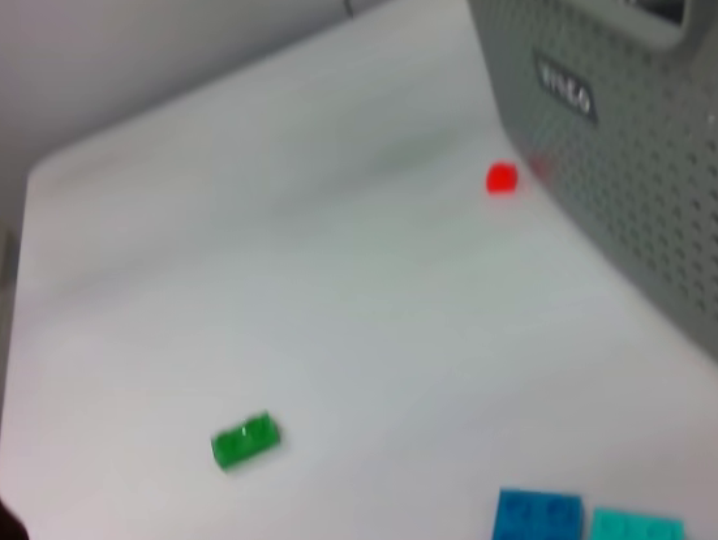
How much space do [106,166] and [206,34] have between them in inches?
5.99

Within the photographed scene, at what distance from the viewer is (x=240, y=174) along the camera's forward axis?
574mm

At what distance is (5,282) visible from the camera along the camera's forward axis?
1991 millimetres

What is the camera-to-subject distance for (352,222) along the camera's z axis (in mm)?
484

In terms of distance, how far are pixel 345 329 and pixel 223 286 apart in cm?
10.1

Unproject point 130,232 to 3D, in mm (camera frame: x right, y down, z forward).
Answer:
(-162, -26, 565)

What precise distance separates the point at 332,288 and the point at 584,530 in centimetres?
19.9

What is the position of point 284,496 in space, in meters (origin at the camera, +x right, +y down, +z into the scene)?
(-0.033, 0.100, 0.350)

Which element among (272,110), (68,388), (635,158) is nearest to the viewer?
(635,158)

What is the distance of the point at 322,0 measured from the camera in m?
0.716

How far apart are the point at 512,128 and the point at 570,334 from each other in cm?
14.1

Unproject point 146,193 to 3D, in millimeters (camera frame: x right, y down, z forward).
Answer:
(-161, -58, 600)

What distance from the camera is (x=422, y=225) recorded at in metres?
0.459

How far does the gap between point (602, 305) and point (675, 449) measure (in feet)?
0.273

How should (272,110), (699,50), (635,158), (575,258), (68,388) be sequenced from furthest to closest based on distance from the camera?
(272,110) > (68,388) > (575,258) > (635,158) > (699,50)

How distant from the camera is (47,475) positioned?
411 millimetres

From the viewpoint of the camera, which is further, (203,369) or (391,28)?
(391,28)

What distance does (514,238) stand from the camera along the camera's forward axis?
1.392 ft

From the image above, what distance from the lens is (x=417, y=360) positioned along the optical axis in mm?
383

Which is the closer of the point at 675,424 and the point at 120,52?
the point at 675,424

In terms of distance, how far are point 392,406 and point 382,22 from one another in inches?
16.47

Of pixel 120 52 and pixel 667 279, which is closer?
pixel 667 279

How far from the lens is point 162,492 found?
376 mm
